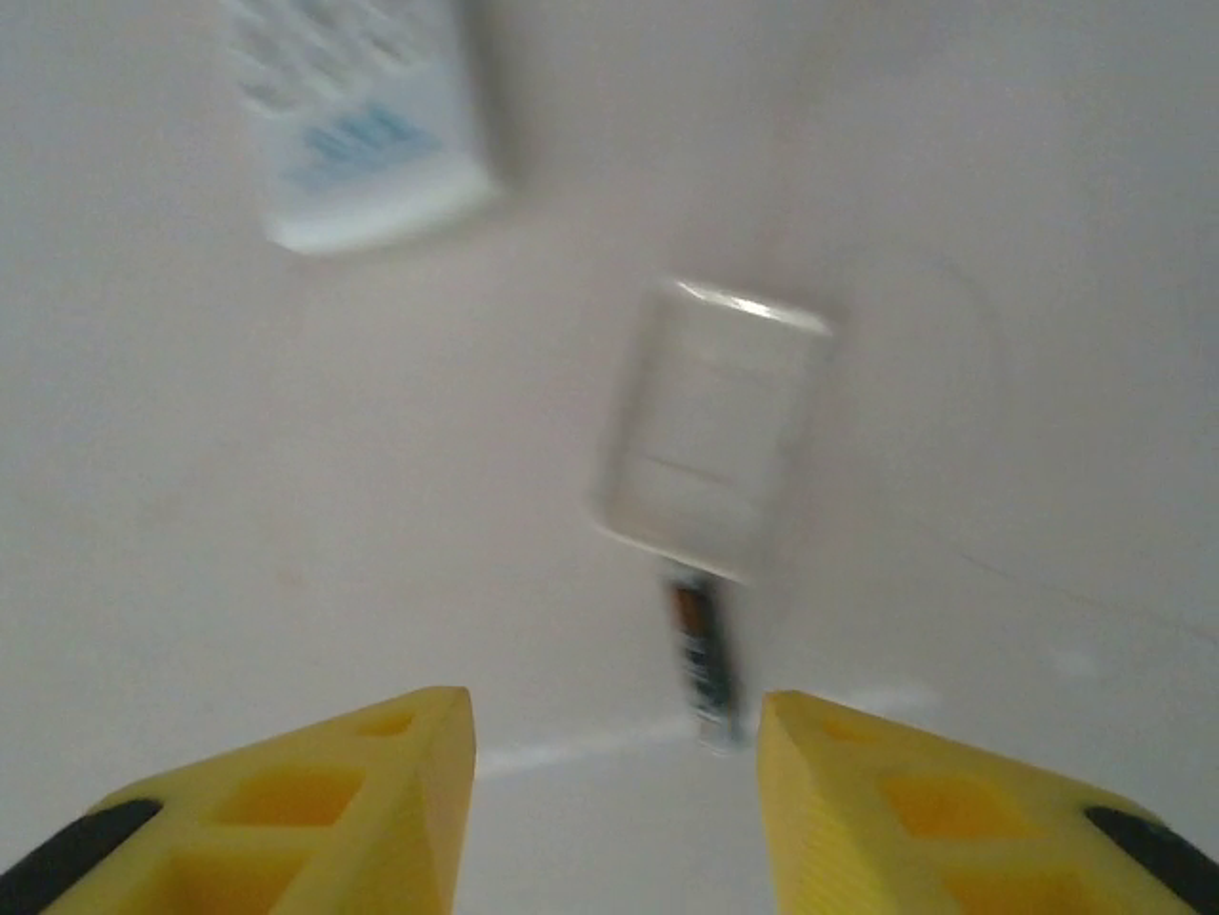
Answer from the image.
The real-world width of the loose battery is close to 1 centimetre.
In camera coordinates, the white battery cover has a depth of 16 centimetres.
The distance from the camera to the loose battery is 16 centimetres.
Tip to tip, the loose battery measures about 4 centimetres.
